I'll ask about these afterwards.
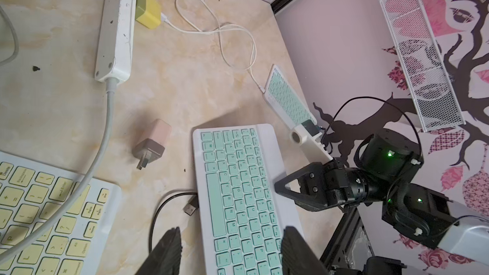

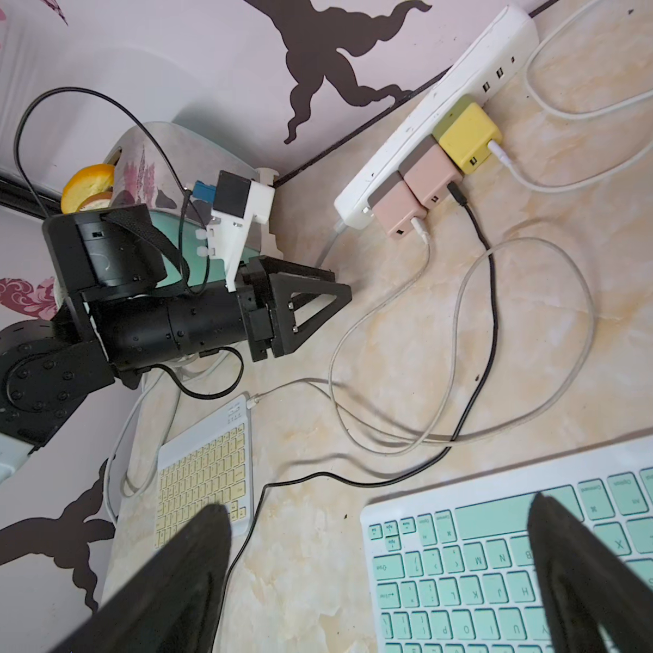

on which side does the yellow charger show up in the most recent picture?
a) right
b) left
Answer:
a
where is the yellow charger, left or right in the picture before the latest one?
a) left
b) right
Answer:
a
